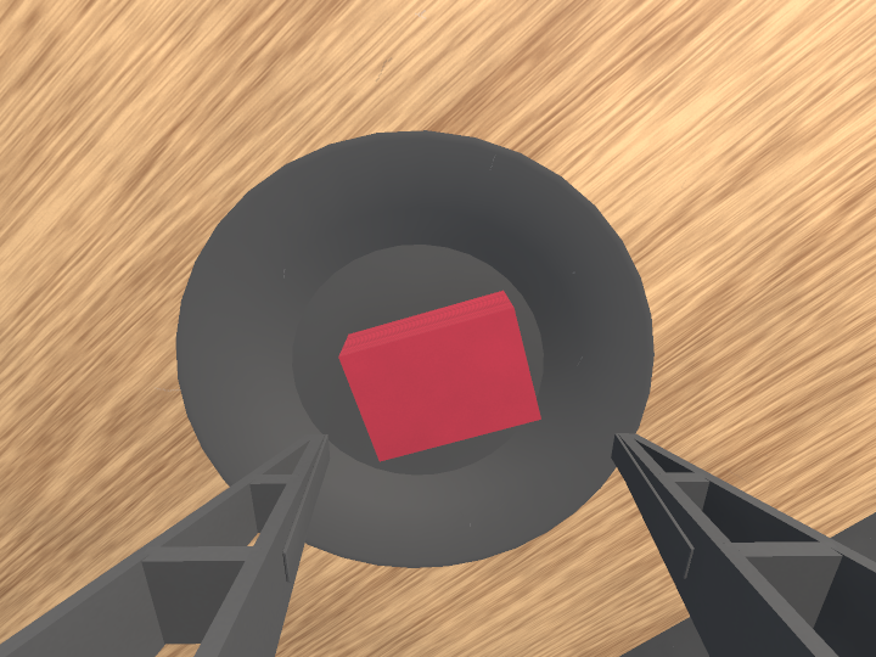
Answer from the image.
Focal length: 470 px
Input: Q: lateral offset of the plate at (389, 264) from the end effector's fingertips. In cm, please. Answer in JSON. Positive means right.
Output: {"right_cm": -2.7}
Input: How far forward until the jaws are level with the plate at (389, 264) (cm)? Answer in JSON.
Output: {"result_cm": 11.5}
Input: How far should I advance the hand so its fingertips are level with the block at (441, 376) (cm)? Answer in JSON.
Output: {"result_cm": 8.7}
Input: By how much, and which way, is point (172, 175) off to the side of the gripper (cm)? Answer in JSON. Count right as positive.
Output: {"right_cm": -11.8}
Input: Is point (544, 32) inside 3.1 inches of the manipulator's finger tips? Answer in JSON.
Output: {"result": false}
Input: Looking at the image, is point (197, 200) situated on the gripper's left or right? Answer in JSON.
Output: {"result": "left"}
